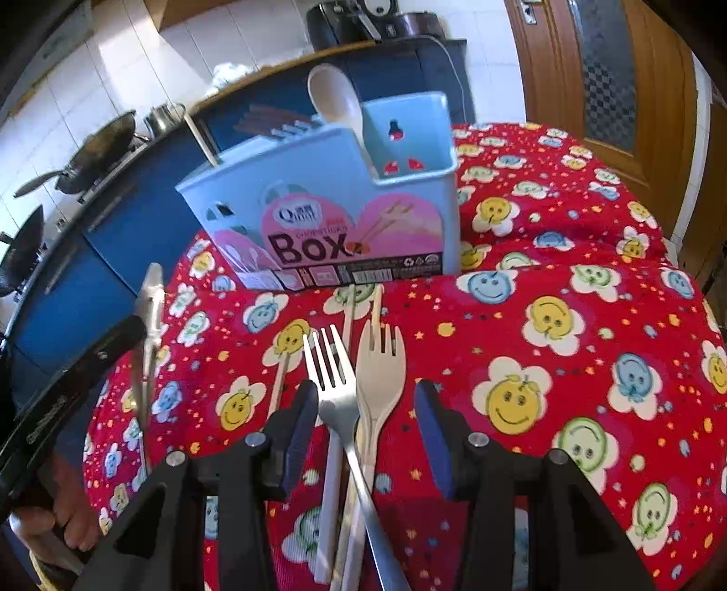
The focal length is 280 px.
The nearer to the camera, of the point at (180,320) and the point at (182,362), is the point at (182,362).
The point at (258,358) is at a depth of 17.9cm.
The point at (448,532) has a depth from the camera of 8.0cm.
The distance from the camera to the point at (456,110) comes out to 106.9cm.
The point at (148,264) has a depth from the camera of 53.1cm.
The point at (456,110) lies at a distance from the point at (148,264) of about 136.2cm.
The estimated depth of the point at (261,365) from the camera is 17.4cm.
